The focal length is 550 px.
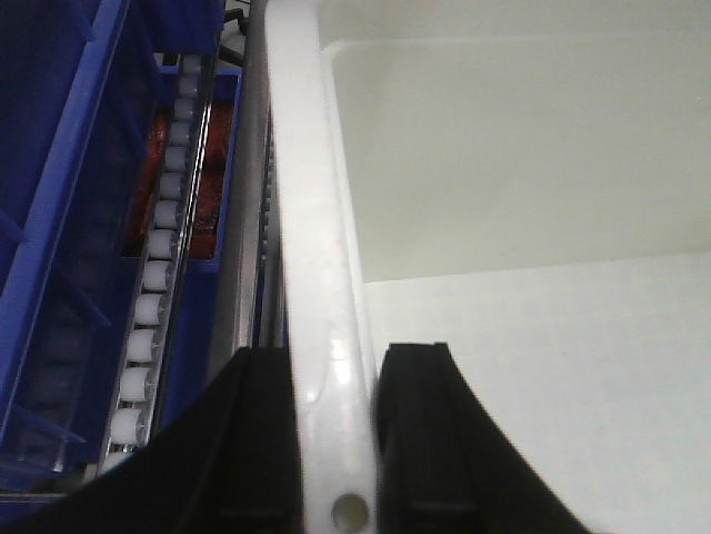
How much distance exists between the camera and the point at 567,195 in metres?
0.265

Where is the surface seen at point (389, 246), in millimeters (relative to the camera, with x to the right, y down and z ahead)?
(28, 2, 307)

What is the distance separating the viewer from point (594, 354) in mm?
323

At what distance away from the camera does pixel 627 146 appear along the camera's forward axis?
0.243m

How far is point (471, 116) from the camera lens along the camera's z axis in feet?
0.638

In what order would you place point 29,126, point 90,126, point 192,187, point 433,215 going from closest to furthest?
point 433,215, point 29,126, point 90,126, point 192,187

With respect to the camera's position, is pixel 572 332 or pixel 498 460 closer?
pixel 498 460

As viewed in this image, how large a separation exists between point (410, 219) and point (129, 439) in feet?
1.049

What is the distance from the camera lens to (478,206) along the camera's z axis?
0.263m

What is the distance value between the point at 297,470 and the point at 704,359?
0.367 metres

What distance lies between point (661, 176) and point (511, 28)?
0.149 metres

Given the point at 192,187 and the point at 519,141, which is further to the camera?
the point at 192,187

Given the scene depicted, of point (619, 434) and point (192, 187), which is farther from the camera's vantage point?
point (192, 187)

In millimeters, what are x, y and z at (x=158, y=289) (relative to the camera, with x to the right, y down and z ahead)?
(-171, 45, 521)

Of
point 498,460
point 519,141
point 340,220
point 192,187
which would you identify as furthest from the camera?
point 192,187

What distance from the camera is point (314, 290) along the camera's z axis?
0.111 m

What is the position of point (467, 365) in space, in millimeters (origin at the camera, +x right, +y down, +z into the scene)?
(80, 78, 348)

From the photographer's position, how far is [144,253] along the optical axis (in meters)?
0.529

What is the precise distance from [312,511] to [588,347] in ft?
0.923

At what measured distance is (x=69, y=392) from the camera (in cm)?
42.2

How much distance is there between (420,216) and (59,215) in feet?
0.802

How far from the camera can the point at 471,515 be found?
2.72 inches

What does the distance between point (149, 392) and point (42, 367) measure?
0.352 ft
